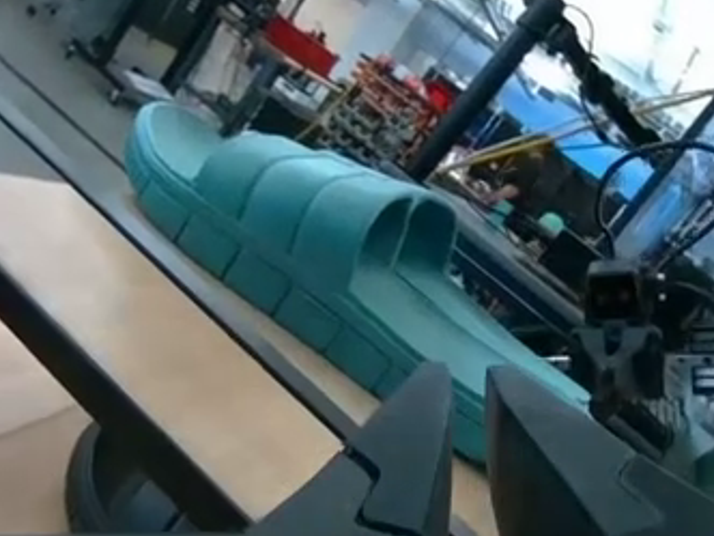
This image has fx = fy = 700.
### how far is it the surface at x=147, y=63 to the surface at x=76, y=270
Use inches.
around 174.3 inches

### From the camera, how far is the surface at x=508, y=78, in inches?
around 46.9 inches

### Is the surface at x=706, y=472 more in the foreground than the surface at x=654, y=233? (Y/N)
Y

